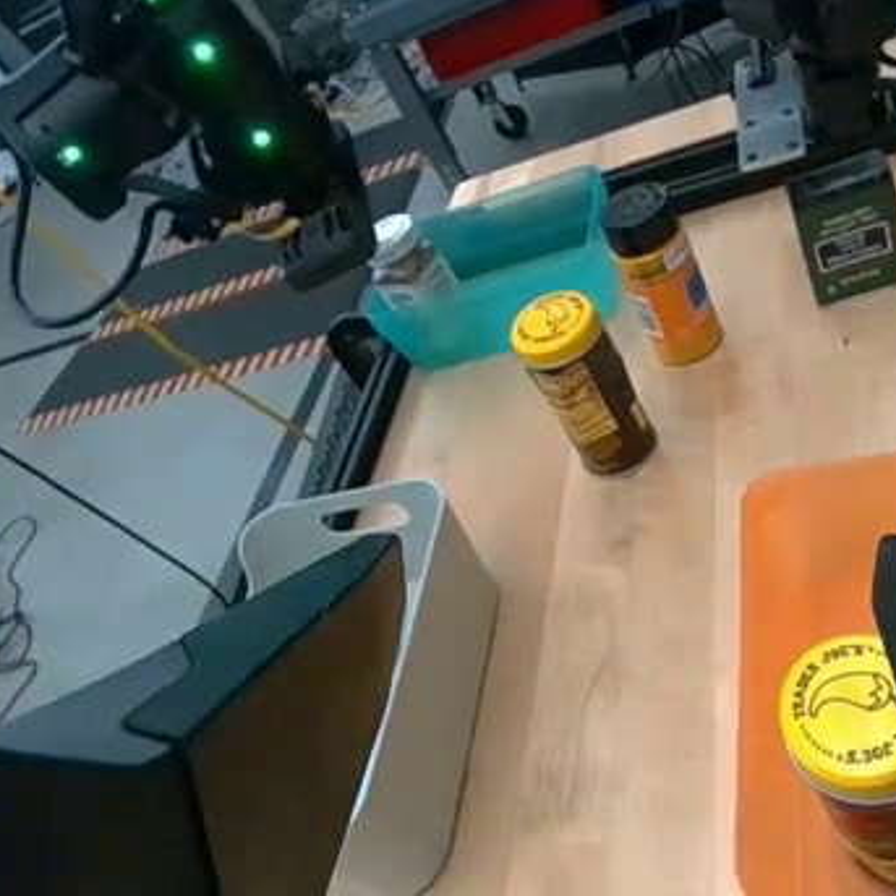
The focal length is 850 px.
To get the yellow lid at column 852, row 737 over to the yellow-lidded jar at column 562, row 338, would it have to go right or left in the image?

Left.

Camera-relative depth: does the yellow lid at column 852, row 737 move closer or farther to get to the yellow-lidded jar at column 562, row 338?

Farther.

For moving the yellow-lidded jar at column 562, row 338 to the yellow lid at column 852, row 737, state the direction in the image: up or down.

Down.

